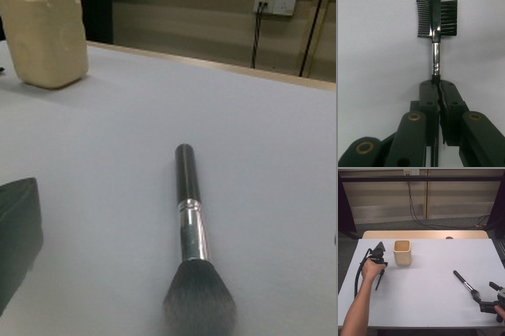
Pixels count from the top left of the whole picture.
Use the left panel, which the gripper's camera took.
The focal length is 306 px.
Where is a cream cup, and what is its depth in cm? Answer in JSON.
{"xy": [45, 40], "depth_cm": 36.4}
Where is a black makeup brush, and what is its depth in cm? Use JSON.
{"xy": [191, 223], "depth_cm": 18.9}
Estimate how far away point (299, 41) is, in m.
1.34
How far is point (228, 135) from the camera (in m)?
0.31
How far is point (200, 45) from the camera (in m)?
1.55
